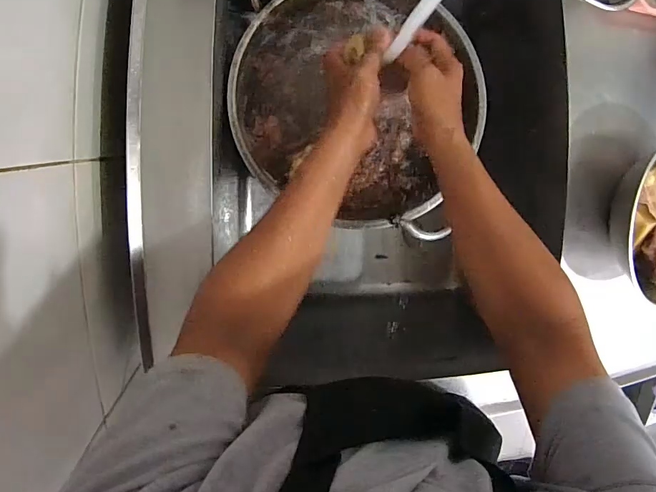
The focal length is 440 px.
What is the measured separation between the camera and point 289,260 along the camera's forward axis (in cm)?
39.3

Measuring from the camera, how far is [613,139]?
0.463 meters

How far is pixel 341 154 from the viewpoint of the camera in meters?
0.414

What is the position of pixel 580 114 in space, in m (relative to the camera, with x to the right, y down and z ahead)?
(0.309, -0.152, 0.451)

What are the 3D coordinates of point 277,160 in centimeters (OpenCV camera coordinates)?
(-6.9, -11.8, 59.4)

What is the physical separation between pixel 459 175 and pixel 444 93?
80 millimetres

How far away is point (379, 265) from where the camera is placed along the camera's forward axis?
786mm

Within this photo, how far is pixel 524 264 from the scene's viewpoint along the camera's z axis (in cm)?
34.2

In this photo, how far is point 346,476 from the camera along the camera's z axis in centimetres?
22.7

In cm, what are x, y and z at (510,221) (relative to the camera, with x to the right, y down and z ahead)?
(16.1, -2.0, 36.4)

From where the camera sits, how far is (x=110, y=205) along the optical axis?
47.4 centimetres

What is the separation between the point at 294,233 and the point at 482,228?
0.546 ft

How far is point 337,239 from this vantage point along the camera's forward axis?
0.758 metres

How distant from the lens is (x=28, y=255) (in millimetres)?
295
